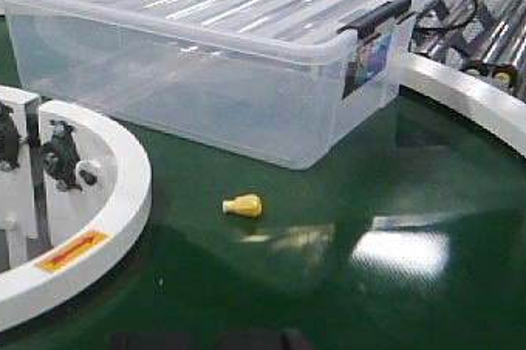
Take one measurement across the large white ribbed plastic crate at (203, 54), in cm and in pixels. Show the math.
Real span ≈ 61.4 cm
Endpoints: (12, 30), (397, 79)
Span in the image = √((397 − 12)² + (79 − 30)²) = 388 px
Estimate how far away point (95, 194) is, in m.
1.078
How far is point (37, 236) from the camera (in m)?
1.252
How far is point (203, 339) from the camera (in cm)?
67.6
